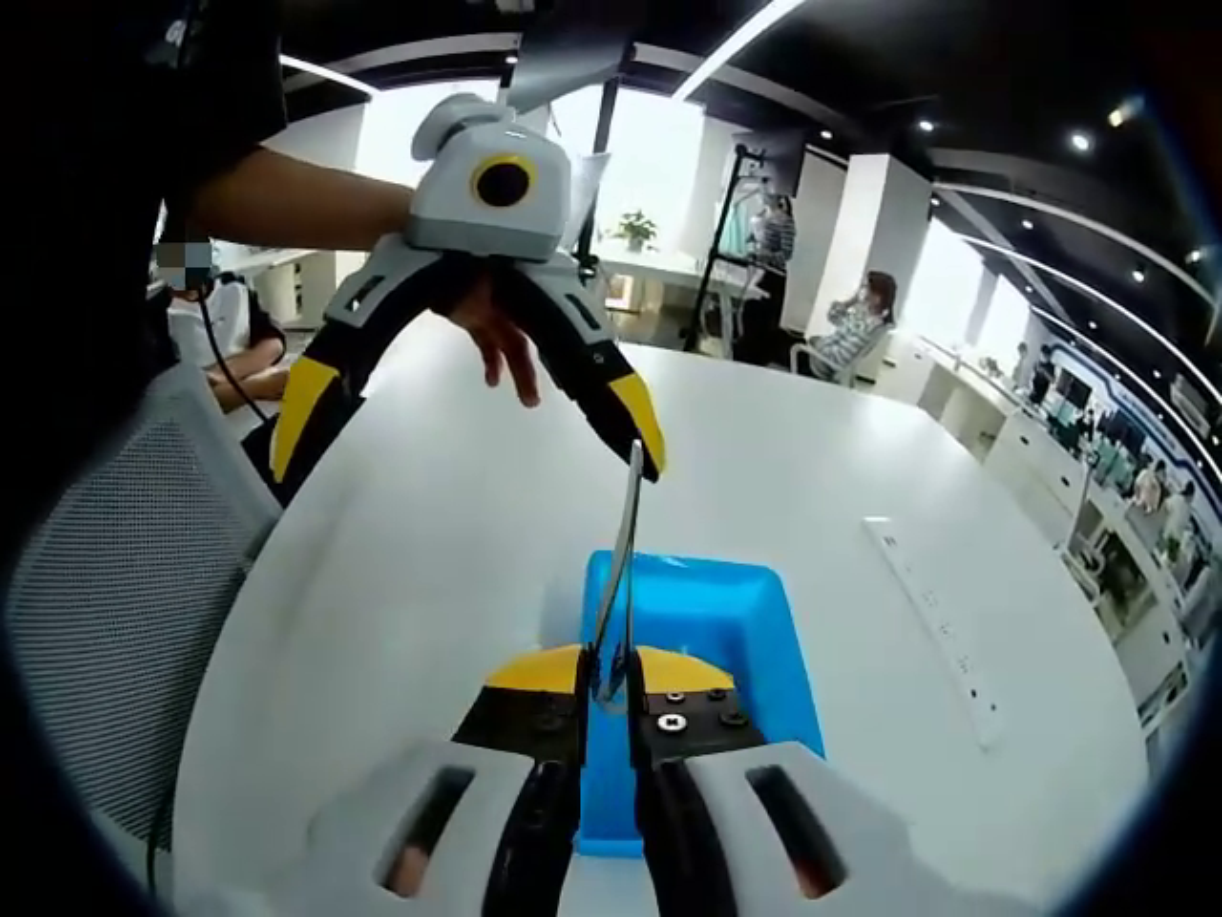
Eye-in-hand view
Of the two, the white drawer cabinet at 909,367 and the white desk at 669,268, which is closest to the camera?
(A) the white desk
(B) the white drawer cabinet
A
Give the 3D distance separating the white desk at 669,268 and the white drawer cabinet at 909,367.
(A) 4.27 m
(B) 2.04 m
B
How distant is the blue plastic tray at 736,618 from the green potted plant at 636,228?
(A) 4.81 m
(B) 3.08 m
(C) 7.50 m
B
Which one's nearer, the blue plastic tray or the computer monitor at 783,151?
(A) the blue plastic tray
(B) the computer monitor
A
